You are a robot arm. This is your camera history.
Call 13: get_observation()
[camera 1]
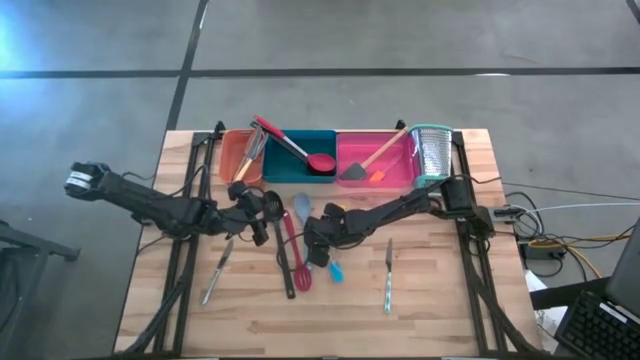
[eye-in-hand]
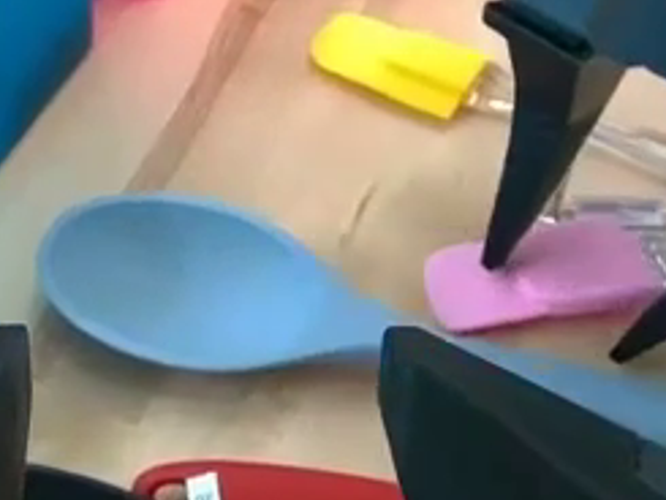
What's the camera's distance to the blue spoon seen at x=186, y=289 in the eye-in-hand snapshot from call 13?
Around 255 mm
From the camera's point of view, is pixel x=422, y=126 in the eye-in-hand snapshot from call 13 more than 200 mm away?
Yes
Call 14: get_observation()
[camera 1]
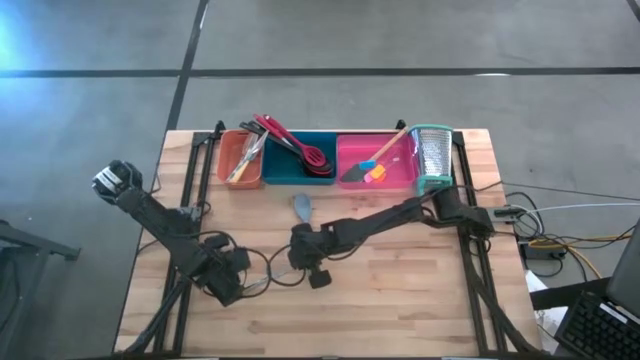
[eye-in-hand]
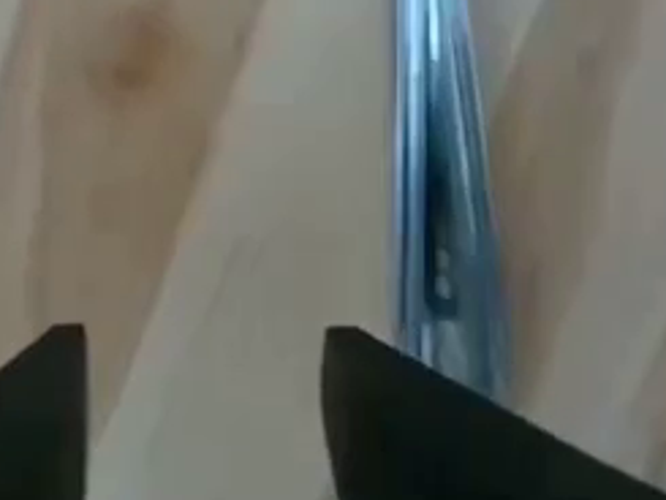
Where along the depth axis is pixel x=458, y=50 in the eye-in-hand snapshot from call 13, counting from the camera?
Around 324 mm
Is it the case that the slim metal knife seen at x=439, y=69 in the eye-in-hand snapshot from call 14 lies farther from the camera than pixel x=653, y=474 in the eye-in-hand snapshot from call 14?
No
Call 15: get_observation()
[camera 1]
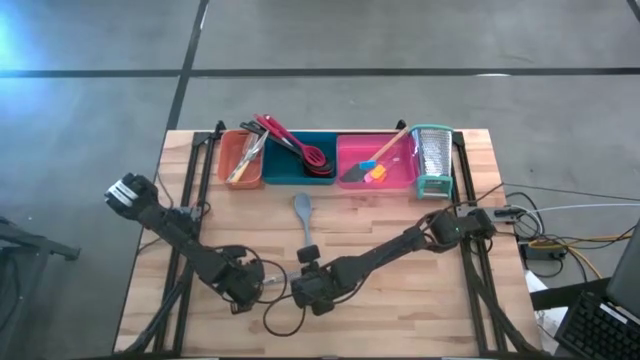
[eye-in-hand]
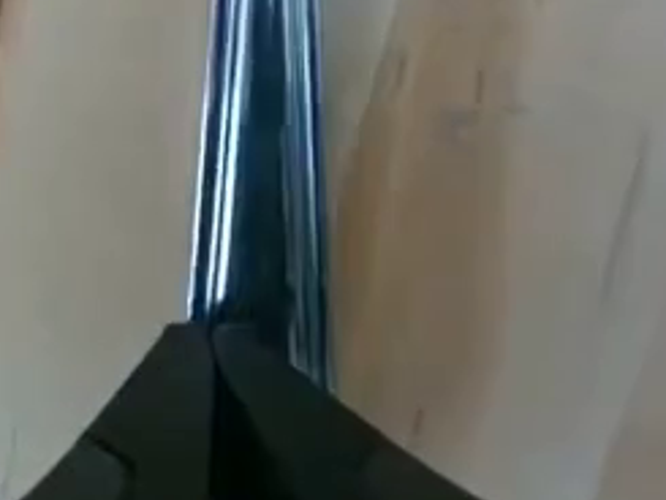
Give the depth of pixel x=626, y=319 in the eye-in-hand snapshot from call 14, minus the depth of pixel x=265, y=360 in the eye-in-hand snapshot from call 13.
-58 mm
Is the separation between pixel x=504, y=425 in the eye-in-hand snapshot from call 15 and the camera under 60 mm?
No
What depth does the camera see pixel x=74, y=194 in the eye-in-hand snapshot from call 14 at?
Around 156 mm
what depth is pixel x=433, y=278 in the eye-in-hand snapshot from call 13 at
Around 277 mm
